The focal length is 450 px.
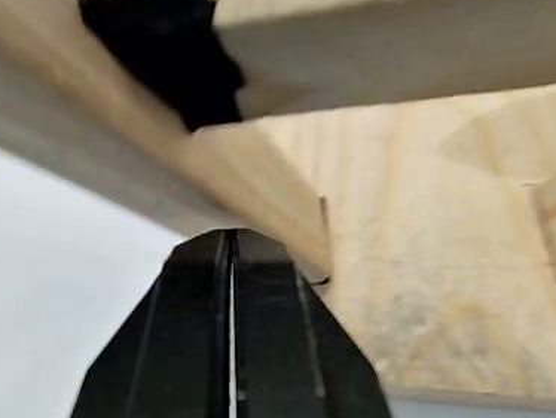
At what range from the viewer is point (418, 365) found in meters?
0.135

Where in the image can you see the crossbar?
[452, 18]

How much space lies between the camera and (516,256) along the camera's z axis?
14.7 centimetres

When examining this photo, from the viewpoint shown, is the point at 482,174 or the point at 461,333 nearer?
the point at 461,333

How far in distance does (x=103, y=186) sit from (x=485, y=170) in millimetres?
133

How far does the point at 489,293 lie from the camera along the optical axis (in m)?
0.142

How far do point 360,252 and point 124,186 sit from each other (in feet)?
0.310

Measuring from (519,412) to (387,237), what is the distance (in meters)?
0.066

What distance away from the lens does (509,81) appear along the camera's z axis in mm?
72

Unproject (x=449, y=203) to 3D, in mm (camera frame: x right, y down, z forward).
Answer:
(57, -2, 160)

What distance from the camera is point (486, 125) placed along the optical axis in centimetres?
17.8

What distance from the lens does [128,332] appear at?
6.3 cm

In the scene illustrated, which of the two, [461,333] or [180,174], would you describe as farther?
[461,333]

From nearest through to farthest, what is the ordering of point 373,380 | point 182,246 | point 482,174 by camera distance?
point 373,380 → point 182,246 → point 482,174

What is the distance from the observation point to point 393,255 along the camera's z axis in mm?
153

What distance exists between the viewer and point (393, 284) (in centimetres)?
14.8

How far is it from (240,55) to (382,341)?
0.346ft

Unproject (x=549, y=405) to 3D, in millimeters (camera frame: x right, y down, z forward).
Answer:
(75, 55, 136)
